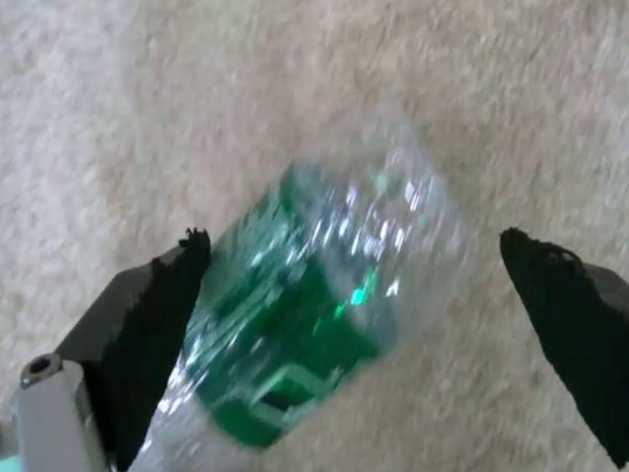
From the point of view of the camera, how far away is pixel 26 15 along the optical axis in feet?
0.545

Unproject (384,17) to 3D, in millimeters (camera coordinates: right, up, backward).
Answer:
(28, 66, -143)

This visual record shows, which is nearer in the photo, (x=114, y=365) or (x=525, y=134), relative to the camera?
(x=114, y=365)

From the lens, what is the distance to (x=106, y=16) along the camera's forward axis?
0.161 meters

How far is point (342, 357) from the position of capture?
11.1 centimetres

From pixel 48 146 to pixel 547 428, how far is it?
9.80 inches

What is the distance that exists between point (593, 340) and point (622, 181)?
0.274 feet

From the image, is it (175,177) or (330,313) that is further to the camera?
(175,177)

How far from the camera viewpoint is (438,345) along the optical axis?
0.509ft

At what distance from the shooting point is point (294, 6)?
148 millimetres

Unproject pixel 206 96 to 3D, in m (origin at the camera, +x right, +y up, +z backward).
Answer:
(-0.047, 0.045, -0.158)

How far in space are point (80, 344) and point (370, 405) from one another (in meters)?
0.122

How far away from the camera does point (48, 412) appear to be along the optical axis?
65 millimetres

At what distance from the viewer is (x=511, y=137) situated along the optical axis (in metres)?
0.141

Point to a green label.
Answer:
[305, 304]

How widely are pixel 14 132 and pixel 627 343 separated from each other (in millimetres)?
239

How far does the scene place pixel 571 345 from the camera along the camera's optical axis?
91 mm

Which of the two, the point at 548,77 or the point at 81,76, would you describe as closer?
the point at 548,77
